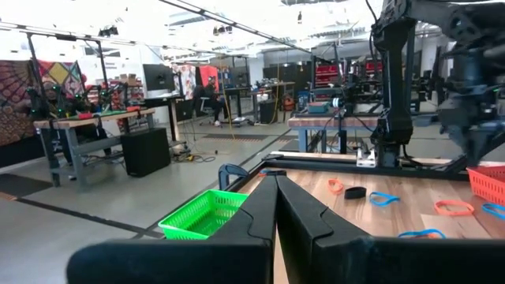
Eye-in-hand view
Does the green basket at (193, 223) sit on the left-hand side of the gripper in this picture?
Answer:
yes
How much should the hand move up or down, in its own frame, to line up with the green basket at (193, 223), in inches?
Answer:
down by 10.1 in
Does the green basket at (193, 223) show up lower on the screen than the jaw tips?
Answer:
yes
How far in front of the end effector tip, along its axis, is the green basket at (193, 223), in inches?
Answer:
12.4 in
